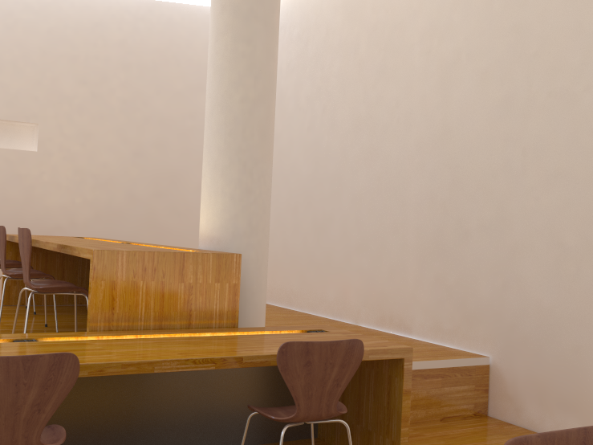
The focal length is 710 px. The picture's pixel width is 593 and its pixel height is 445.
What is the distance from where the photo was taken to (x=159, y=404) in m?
3.43

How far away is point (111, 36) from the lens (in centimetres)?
701

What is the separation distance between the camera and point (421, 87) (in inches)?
208

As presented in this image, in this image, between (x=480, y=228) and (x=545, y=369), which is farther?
(x=480, y=228)

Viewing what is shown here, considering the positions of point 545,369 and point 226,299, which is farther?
point 545,369

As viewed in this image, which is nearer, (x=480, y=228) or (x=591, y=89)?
(x=591, y=89)

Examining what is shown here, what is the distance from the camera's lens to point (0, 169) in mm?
6530

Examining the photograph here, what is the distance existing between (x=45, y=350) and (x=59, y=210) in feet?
14.0

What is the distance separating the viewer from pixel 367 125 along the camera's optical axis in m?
5.89

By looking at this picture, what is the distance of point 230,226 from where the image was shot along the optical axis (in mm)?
4162

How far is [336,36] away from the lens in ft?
20.9

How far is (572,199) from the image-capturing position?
159 inches

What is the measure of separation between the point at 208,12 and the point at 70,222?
2.62 m

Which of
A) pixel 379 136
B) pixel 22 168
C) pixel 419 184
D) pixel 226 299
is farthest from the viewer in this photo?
pixel 22 168

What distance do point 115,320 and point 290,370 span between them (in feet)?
3.59

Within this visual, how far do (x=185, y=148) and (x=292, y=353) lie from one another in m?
5.01

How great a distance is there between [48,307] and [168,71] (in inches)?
105

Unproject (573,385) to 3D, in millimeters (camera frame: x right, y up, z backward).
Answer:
(1553, -916, -3969)

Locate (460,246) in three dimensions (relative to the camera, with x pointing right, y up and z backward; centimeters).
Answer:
(112, -17, -483)

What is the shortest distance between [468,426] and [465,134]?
192 cm

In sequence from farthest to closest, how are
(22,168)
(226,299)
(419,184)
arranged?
1. (22,168)
2. (419,184)
3. (226,299)

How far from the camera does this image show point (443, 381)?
171 inches

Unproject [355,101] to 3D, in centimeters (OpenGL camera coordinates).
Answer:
(50, 103, -606)
